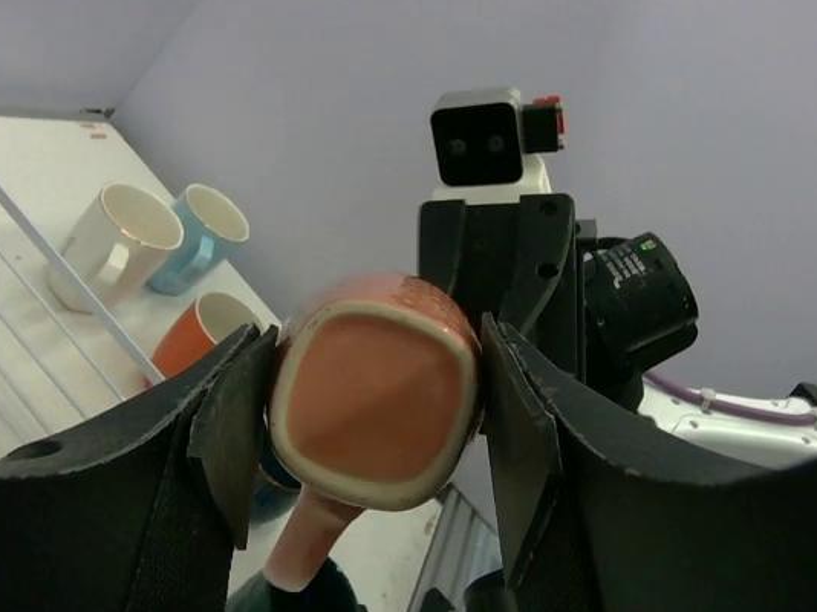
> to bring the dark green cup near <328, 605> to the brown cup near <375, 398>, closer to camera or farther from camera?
closer
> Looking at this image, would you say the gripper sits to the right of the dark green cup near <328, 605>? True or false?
true
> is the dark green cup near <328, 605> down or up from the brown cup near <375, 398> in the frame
down
